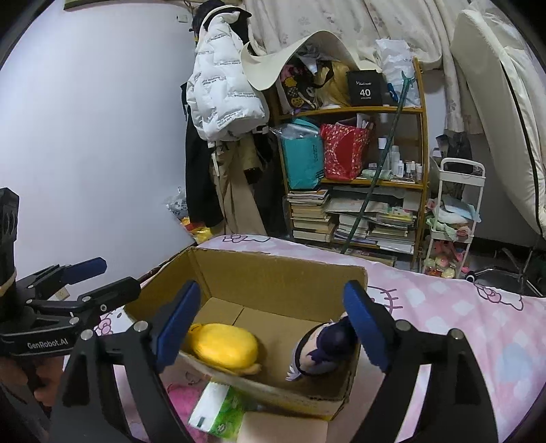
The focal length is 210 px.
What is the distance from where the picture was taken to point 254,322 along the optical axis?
291mm

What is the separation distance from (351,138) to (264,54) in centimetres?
72.4

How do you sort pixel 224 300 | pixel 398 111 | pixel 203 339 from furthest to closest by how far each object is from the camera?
pixel 398 111
pixel 224 300
pixel 203 339

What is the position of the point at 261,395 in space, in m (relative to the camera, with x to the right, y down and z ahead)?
(-0.009, 0.139, 0.132)

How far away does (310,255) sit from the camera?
44.6 centimetres

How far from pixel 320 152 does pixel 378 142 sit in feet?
0.912

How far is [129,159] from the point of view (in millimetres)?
917

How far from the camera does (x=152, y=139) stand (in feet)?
3.250

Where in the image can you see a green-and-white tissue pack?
(218, 409)

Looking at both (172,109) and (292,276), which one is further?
(172,109)

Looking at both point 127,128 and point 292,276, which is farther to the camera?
point 127,128

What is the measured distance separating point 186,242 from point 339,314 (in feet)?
4.054

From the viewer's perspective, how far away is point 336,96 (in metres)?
0.787

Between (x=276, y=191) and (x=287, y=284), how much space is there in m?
0.974

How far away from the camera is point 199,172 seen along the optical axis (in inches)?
39.51

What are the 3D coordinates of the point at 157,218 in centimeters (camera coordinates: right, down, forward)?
(-67.3, -4.6, 111.1)

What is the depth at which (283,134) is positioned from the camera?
0.879 m

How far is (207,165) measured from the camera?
99.7cm
